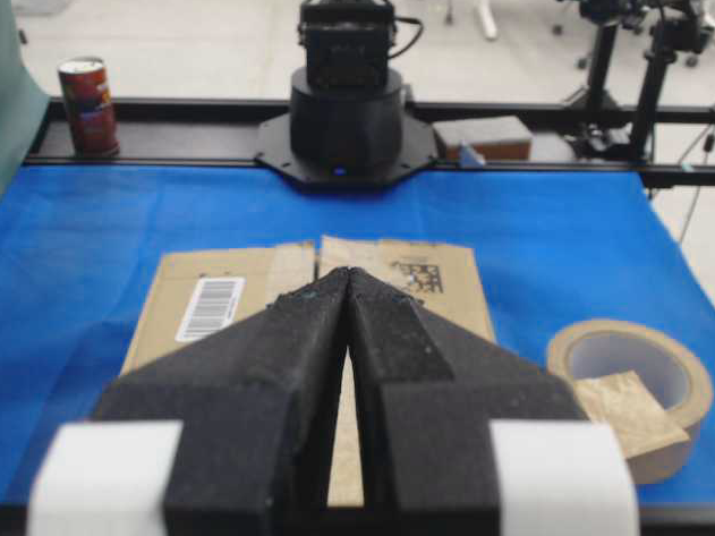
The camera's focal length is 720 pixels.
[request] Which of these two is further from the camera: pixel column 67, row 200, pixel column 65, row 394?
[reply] pixel column 67, row 200
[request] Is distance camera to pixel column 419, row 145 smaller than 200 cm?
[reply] yes
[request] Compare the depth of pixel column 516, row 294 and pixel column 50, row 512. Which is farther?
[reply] pixel column 516, row 294
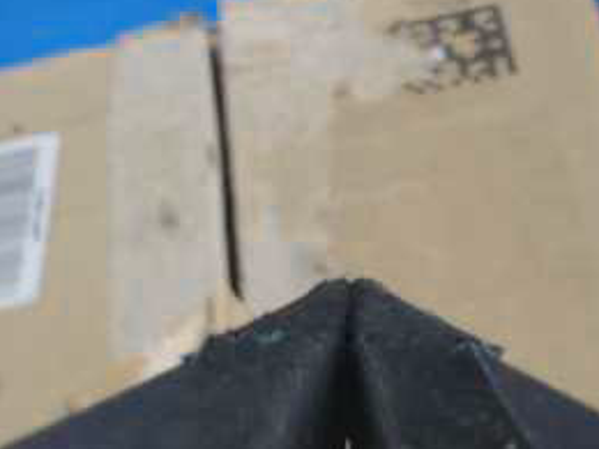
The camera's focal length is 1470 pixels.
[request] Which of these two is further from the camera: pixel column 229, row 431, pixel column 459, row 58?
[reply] pixel column 459, row 58
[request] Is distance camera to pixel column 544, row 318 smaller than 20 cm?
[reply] no
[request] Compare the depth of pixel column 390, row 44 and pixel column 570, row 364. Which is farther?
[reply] pixel column 390, row 44
